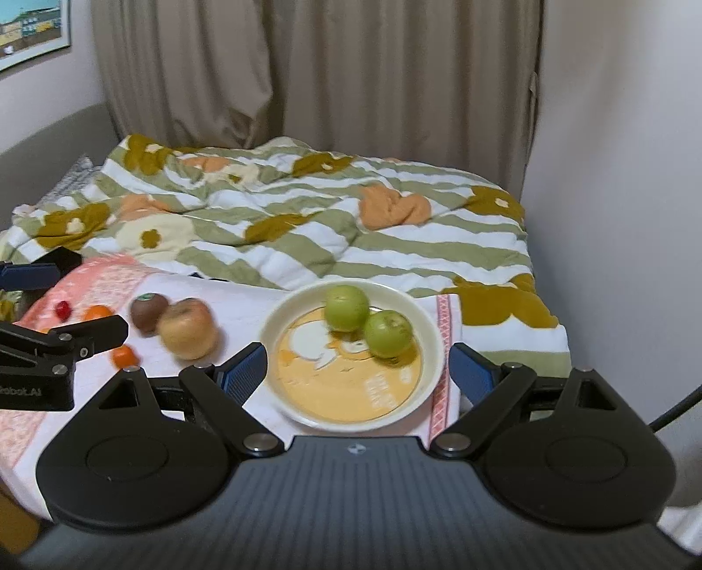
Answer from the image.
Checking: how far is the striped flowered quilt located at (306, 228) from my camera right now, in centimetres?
Around 80.7 centimetres.
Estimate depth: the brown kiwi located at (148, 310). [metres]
The brown kiwi located at (148, 310) sits about 0.362 metres away.
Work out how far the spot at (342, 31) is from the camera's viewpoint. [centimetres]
Close to 109.4 centimetres.
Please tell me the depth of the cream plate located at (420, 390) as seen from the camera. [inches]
It's about 12.1 inches away.
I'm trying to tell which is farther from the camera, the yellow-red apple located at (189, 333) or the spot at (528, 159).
The spot at (528, 159) is the farther one.
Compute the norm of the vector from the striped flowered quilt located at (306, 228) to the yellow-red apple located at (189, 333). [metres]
My estimate is 0.523 metres.
